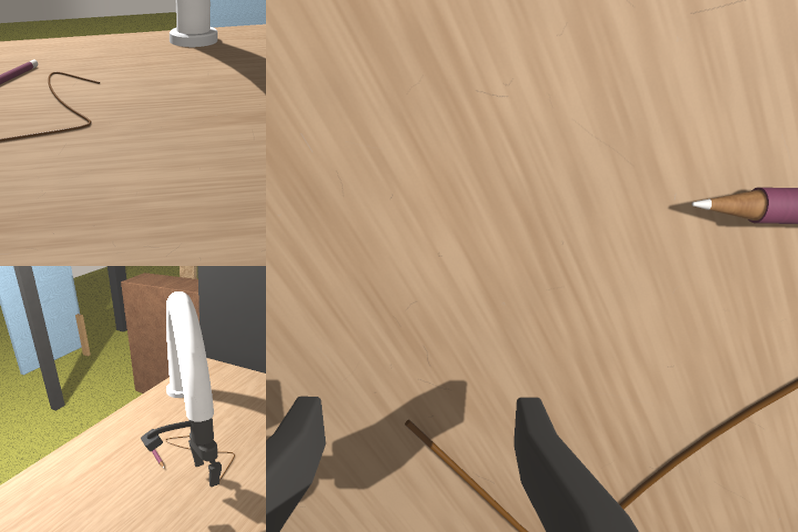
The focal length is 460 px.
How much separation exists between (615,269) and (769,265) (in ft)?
0.20

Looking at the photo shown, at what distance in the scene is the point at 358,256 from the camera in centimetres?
17.0

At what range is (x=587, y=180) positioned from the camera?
0.17 metres

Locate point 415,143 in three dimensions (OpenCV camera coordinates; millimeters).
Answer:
(-41, -43, 157)

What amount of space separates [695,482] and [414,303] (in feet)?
0.56

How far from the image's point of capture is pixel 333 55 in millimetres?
141

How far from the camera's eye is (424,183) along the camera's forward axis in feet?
0.53

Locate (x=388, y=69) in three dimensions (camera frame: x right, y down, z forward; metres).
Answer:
(-0.047, -0.065, 0.145)

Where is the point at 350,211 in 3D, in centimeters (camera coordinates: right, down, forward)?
(-6.8, -2.1, 16.2)

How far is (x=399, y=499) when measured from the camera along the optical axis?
22.6 cm

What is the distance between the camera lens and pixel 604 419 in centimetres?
22.2

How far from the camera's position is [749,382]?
22.4cm

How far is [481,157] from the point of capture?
163 millimetres

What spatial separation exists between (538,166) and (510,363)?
8.6 cm

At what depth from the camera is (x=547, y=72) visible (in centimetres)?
15.5
